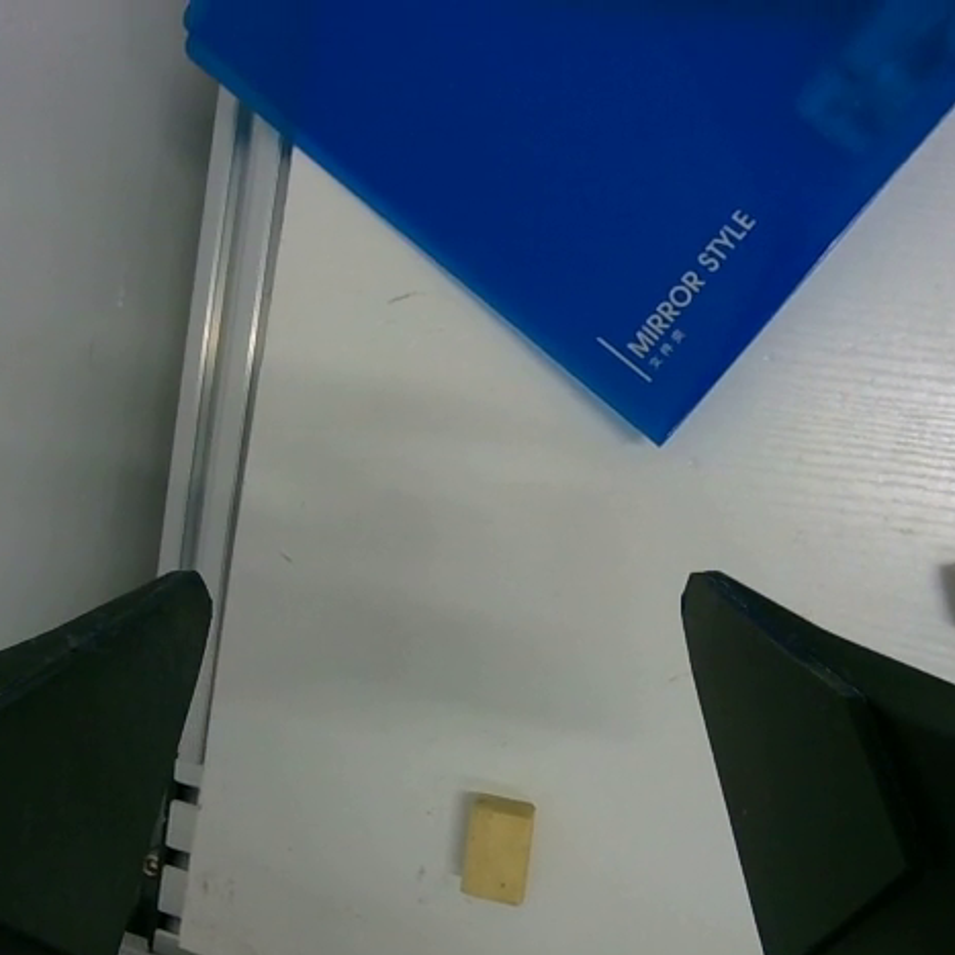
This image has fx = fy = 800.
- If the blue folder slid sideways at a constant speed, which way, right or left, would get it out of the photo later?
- Left
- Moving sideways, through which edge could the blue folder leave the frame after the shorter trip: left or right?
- Right
